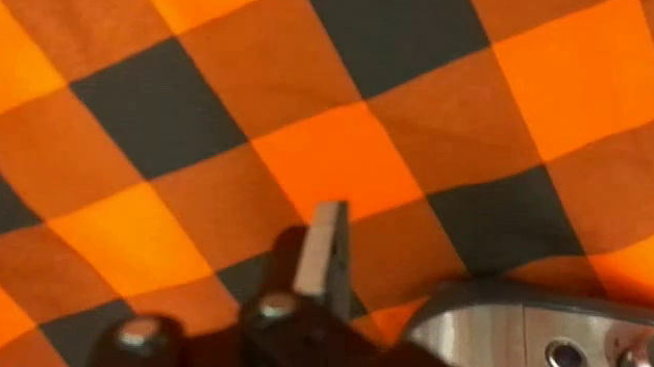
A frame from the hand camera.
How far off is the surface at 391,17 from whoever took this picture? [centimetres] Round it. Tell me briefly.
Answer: The distance between the lens and the surface at 391,17 is 21 cm.
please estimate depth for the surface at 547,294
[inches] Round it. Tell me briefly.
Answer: The range from the camera to the surface at 547,294 is 10 in.
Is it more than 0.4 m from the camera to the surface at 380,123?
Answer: no
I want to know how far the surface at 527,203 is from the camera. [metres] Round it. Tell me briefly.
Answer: The estimated depth of the surface at 527,203 from the camera is 0.24 m.
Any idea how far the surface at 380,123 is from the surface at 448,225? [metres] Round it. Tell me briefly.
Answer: Measured point to point, the surface at 380,123 and the surface at 448,225 are 0.04 m apart.
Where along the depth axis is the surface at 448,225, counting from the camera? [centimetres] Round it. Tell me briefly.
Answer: The distance from the camera to the surface at 448,225 is 25 cm.
